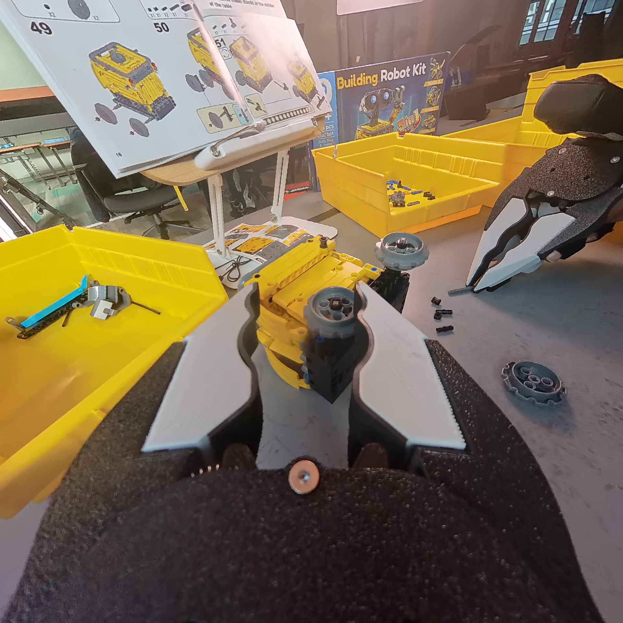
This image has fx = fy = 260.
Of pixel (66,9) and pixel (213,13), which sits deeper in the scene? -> Pixel (213,13).
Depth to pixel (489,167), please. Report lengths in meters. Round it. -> 0.42 meters.
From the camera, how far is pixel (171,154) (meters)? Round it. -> 0.25 meters.
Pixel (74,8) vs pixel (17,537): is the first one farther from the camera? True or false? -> True.
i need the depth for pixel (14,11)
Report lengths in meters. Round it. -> 0.19 meters.
